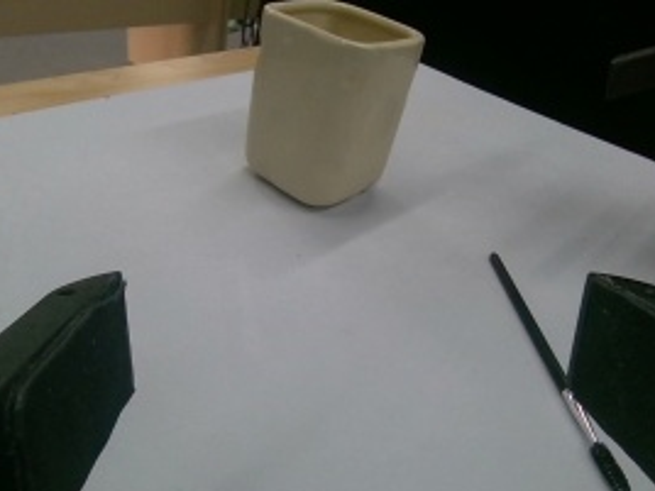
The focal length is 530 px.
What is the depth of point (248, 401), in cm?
22.9
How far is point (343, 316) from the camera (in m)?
0.282
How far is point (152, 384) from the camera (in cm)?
22.7
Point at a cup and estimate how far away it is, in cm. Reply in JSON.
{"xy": [340, 54], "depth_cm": 28.8}
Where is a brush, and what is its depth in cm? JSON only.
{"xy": [609, 470], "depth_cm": 22.9}
